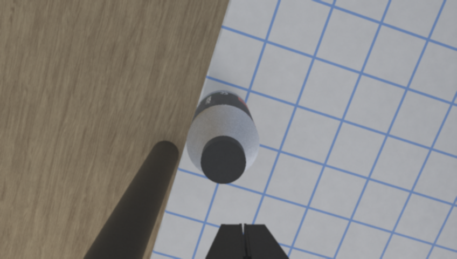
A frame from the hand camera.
(1) how far do I still have to push forward to be even with the bottle
Roughly is fine.
Solution: Along where the gripper points, the separation between its tips and the bottle is 114 mm.
(2) In which direction and by how much should the end effector translate sideways to align with the bottle? Roughly is fine.
Solution: To line the gripper up with the bottle, it needs to move 6 mm left.
(3) the move, not forward, that aims the claw at the spot at pixel x=435, y=12? Roughly is fine.
Solution: For the TCP to aim directly at the spot at pixel x=435, y=12, the required in-plane correction is 204 mm right and 92 mm up.
(4) side-to-side offset of the spot at pixel x=215, y=186 from fingertips
Roughly is fine.
Solution: For the fingers to line up with the spot at pixel x=215, y=186, the hand should shift 13 mm left.
(5) how much up/down does the arm need to go, in the gripper's own frame, to face the bottle straight on
Roughly is fine.
Solution: Relative to where the jaws point in the wrist view, the bottle is 7 mm up.
(6) How far am I from the spot at pixel x=209, y=201, measured at the fingertips? Roughly is fine.
Solution: Straight-line range from the fingertips to the spot at pixel x=209, y=201: 272 mm.
